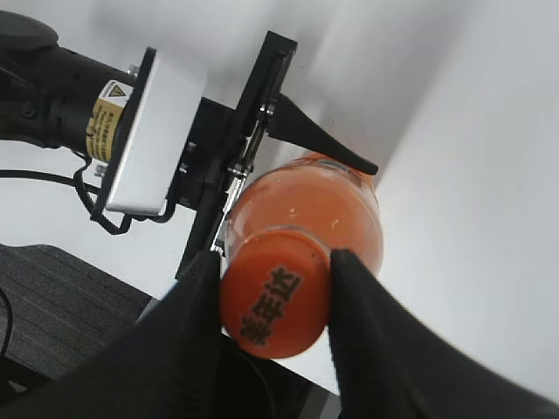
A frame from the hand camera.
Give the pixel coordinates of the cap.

(272, 305)

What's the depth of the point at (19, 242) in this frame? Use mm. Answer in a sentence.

The point at (19, 242) has a depth from the camera of 409 millimeters.

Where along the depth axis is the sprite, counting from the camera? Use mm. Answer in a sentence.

This photo doesn't show any sprite.

